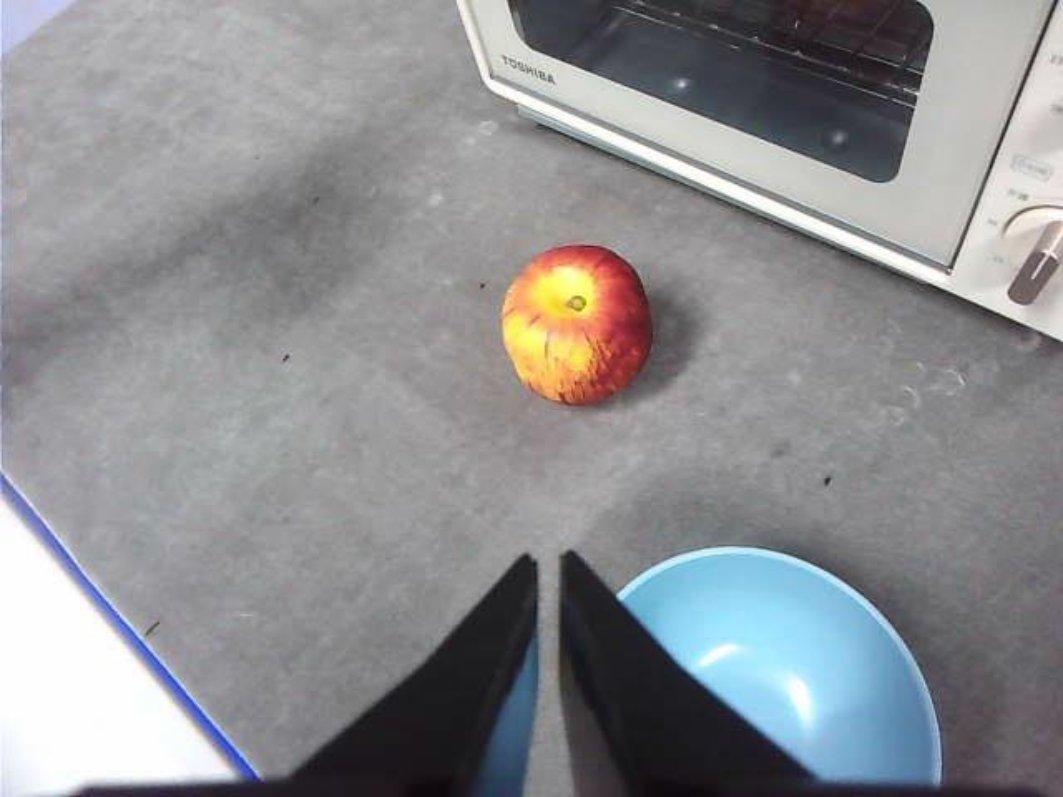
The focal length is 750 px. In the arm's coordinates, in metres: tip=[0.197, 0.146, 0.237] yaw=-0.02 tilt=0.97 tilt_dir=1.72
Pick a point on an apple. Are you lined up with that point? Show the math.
Apple: pixel (577, 324)
Where the gripper would land if lowered straight down: (669, 764)
Offset right in the picture ≈ -0.020 m
Offset up in the picture ≈ 0.171 m
Picture right, in the arm's axes = (cos(yaw), sin(yaw)) = (cos(-0.02), sin(-0.02)) = (1.000, -0.020)
Picture up, in the arm's axes = (-sin(yaw), cos(yaw)) = (0.020, 1.000)
Move = offset right · picture right + offset up · picture up = -0.020 · (1.000, -0.020) + 0.171 · (0.020, 1.000) = (-0.017, 0.171) m
Target = tip + move = (0.197, 0.146) + (-0.017, 0.171) = (0.180, 0.317) m
Distance to move = √((-0.017)² + 0.171²) = 0.172 m
Lined up (within 0.02 m)? 0.172 ≥ 0.02, so no
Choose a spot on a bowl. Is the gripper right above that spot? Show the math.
Bowl: pixel (781, 664)
Where the gripper would land if lowered straight down: (669, 764)
Offset right in the picture ≈ 0.048 m
Offset up in the picture ≈ 0.035 m
Picture right, in the arm's axes = (cos(yaw), sin(yaw)) = (cos(-0.02), sin(-0.02)) = (1.000, -0.020)
Picture up, in the arm's axes = (-sin(yaw), cos(yaw)) = (0.020, 1.000)
Move = offset right · picture right + offset up · picture up = 0.048 · (1.000, -0.020) + 0.035 · (0.020, 1.000) = (0.049, 0.034) m
Target = tip + move = (0.197, 0.146) + (0.049, 0.034) = (0.246, 0.180) m
Distance to move = √(0.049² + 0.034²) = 0.060 m
Lined up (within 0.02 m)? 0.060 ≥ 0.02, so no
